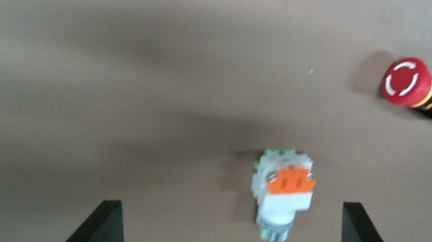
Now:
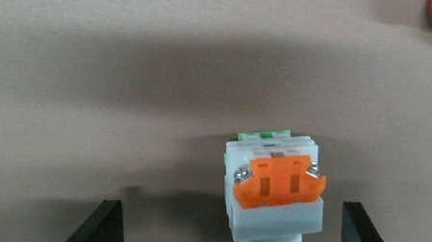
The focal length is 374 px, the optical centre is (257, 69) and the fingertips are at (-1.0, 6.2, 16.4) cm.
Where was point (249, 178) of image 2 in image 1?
[276, 179]
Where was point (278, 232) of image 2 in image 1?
[285, 208]
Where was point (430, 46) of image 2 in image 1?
[379, 107]
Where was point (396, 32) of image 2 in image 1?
[362, 98]
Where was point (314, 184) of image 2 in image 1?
[309, 184]
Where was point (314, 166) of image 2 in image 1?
[309, 173]
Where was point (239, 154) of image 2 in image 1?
[269, 163]
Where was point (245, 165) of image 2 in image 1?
[274, 171]
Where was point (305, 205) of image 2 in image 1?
[302, 194]
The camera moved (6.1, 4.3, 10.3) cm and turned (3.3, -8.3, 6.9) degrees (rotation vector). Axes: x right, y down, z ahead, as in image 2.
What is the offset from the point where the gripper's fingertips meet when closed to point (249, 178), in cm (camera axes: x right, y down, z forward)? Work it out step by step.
Match in image 1: (276, 179)
Lens distortion: small
With the camera's turn undone = (276, 179) rotated by (-3.3, 8.3, -6.9) degrees = (347, 199)
Shift in x = 347 - 249 = 98 px
Pixels from centre = 347 - 257 = 90 px
Depth = (focal length × move right - pixels from centre × move ahead) / shift = (374 × 6.1 - 90 × 10.3) / 98 = (2281.4 - 927) / 98 = 1354.4 / 98 = 13.8 cm
Right of the camera = (x - centre x) × depth / focal length = (249 - 257) × 13.8 / 374 = -0.3 cm
Down from the camera = (y - centre y) × depth / focal length = (178 - 69) × 13.8 / 374 = 4.0 cm
Offset = (right, down, depth) - fingertips = (-0.3, 4.0, 13.8) - (-1.0, 6.2, 16.4) = (0.7, -2.2, -2.6) cm
Would the fingertips close on that exact spot? no
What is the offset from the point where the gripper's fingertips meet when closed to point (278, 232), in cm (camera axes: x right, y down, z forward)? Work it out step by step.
Match in image 1: (285, 208)
Lens distortion: small
With the camera's turn undone = (285, 208) rotated by (-3.3, 8.3, -6.9) degrees = (361, 229)
Shift in x = 361 - 278 = 83 px
Pixels from centre = 361 - 257 = 104 px
Depth = (focal length × move right - pixels from centre × move ahead) / shift = (374 × 6.1 - 104 × 10.3) / 83 = (2281.4 - 1071.2) / 83 = 1210.2 / 83 = 14.6 cm
Right of the camera = (x - centre x) × depth / focal length = (278 - 257) × 14.6 / 374 = 0.8 cm
Down from the camera = (y - centre y) × depth / focal length = (232 - 69) × 14.6 / 374 = 6.4 cm
Offset = (right, down, depth) - fingertips = (0.8, 6.4, 14.6) - (-1.0, 6.2, 16.4) = (1.8, 0.2, -1.8) cm
Would the fingertips close on that exact spot? yes
